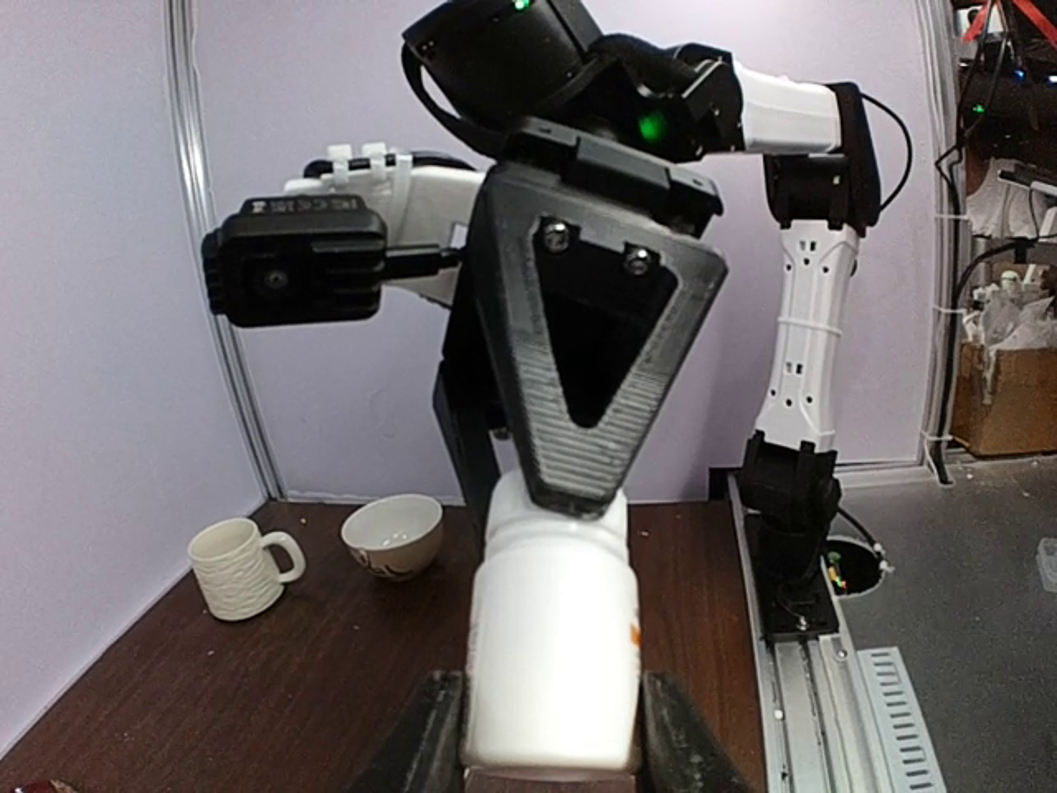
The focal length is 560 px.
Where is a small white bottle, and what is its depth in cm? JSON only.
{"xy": [552, 661], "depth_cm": 8.3}
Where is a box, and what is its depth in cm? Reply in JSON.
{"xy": [1008, 403], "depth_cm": 57.3}
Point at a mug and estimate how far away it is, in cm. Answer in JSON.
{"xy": [236, 570], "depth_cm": 52.7}
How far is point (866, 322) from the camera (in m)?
0.604
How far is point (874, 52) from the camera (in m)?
0.480
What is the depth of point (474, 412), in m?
0.161
